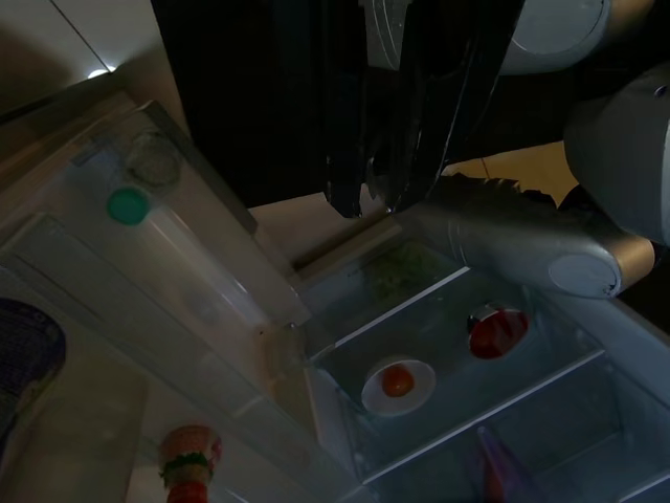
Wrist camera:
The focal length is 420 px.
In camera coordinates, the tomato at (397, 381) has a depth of 30.5 inches.
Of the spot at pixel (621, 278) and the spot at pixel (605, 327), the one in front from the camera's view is the spot at pixel (621, 278).
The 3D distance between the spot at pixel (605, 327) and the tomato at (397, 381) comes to 14.0 inches.
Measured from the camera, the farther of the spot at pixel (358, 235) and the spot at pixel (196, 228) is the spot at pixel (358, 235).
